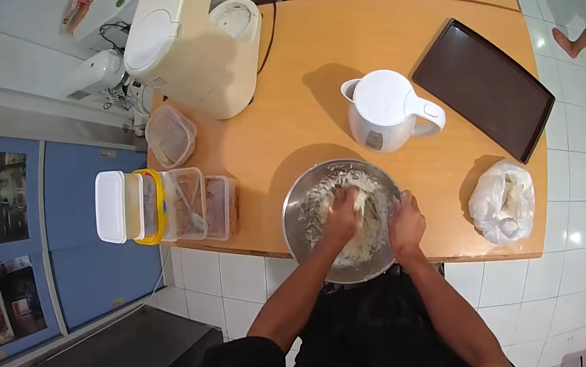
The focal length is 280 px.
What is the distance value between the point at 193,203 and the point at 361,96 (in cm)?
46.1

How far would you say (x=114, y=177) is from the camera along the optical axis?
50.7cm

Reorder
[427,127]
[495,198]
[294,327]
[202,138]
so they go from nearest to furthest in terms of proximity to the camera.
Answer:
[294,327] → [495,198] → [427,127] → [202,138]

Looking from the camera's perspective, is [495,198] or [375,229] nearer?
[495,198]

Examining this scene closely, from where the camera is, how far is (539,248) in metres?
0.52

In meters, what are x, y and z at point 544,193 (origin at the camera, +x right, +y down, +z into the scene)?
(0.649, 0.019, 0.509)

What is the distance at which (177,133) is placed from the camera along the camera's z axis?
2.420 feet

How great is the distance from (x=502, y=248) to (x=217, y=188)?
2.419 feet

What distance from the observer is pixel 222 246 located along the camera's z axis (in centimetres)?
71.8

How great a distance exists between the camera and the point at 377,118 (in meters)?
0.44

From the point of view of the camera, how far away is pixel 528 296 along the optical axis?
1.05m

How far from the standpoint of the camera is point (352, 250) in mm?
643

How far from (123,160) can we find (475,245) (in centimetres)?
156.7

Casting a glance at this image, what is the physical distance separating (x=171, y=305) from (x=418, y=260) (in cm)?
180.7

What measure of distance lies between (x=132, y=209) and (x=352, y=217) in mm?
501

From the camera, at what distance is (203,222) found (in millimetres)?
640

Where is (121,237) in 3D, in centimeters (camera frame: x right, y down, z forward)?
(-36.9, 10.8, 50.8)

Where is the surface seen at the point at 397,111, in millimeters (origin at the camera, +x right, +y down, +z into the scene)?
(171, -122, 432)

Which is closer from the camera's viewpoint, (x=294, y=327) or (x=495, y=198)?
(x=294, y=327)

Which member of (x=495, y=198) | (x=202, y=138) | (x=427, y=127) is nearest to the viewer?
(x=495, y=198)

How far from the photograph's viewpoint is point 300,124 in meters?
0.69

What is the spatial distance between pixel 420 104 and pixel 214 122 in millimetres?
551
